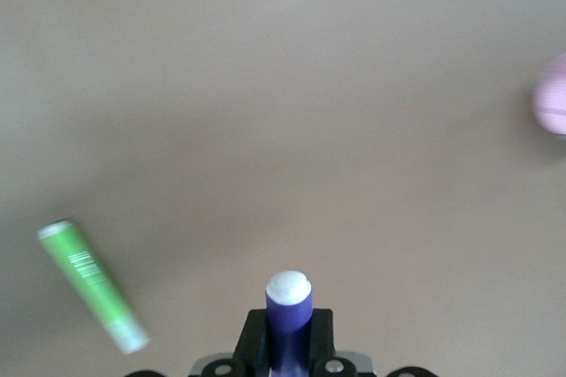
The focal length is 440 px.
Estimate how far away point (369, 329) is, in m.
0.447
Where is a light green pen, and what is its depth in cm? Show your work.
Position in the image: (94, 284)
Opposite edges: (51, 224), (143, 347)
Size in the image = √((143 - 51)² + (347 - 224)²) = 154 px
Physical size ≈ 13.6 cm
Depth = focal length × physical size / size in the image = 440 × 13.6 / 154 = 38.9 cm
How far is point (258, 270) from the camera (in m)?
0.401
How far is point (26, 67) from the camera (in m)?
0.317
